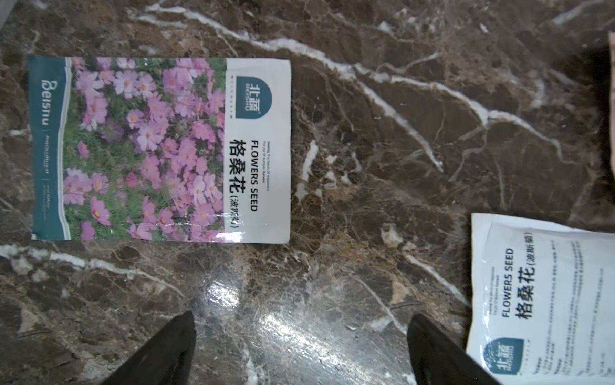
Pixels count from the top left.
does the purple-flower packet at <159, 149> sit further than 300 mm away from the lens No
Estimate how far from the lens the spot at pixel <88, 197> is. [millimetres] 149 mm
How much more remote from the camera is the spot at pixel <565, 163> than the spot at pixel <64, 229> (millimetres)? 22 mm
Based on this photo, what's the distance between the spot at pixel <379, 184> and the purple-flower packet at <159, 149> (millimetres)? 151 mm
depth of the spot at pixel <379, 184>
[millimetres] 159 mm
